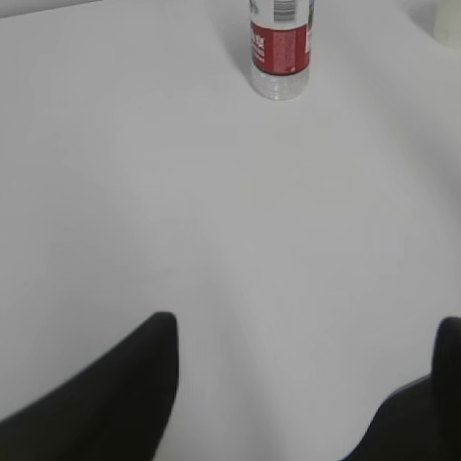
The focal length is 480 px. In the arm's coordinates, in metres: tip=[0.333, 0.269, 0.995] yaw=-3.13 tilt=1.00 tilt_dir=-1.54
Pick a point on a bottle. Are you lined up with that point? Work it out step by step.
Bottle: pixel (283, 15)
Spot straight below the gripper: below the image
Error right in the image ≈ -0.025 m
Error up in the image ≈ 0.355 m
Image right, in the arm's axes = (cos(yaw), sin(yaw)) = (cos(-3.13), sin(-3.13)) = (-1.000, -0.012)
Image up, in the arm's axes = (-sin(yaw), cos(yaw)) = (0.012, -1.000)
Move = error right × image right + error up × image up = -0.025 × (-1.000, -0.012) + 0.355 × (0.012, -1.000) = (0.029, -0.355) m
Goal = tip + move = (0.333, 0.269) + (0.029, -0.355) = (0.362, -0.086) m
Length of the move = √(0.029² + (-0.355)²) = 0.356 m
Lined up (within 0.02 m)? 0.356 ≥ 0.02, so no
